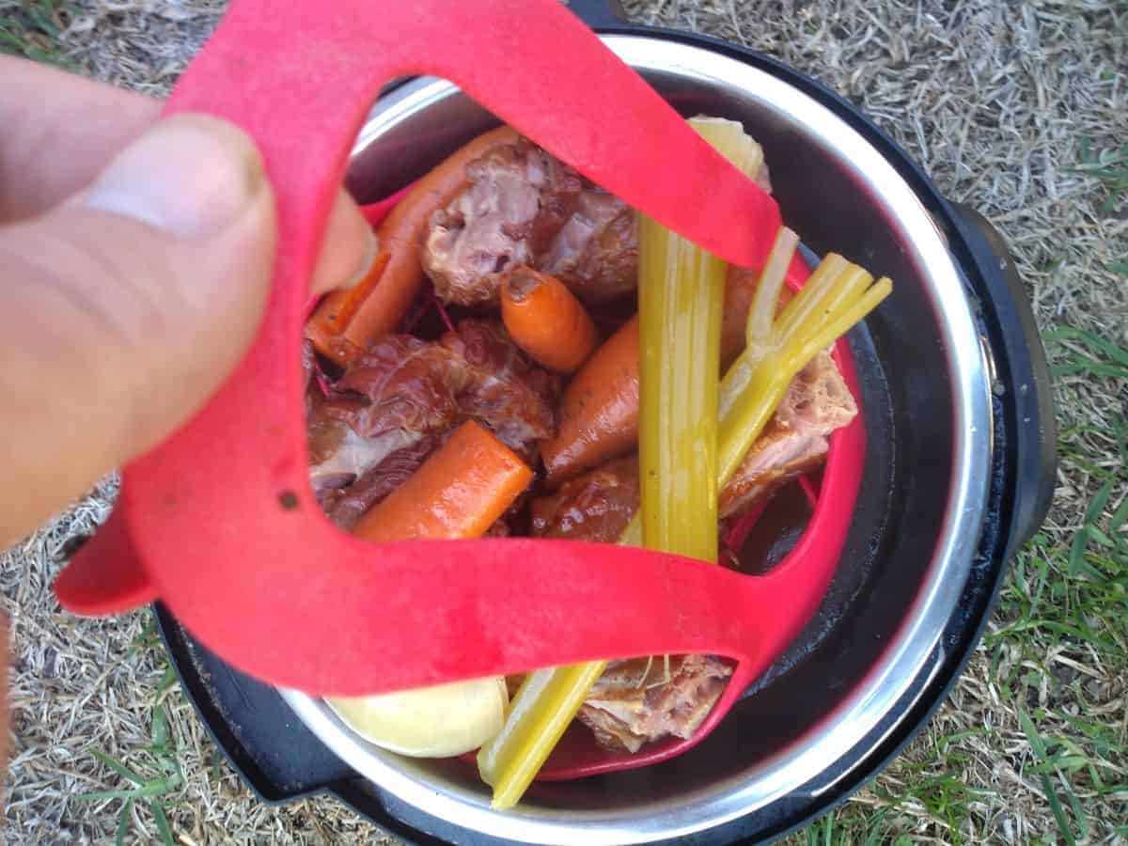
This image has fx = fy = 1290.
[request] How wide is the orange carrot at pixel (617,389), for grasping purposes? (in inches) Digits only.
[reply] 1.3
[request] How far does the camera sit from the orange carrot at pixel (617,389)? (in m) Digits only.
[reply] 0.414
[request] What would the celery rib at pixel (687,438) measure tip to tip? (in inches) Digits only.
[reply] 7.6
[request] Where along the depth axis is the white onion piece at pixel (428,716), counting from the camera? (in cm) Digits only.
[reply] 39.1
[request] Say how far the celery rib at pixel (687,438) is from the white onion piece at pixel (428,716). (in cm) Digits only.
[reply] 11.6
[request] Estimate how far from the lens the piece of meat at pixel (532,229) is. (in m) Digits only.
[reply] 0.406
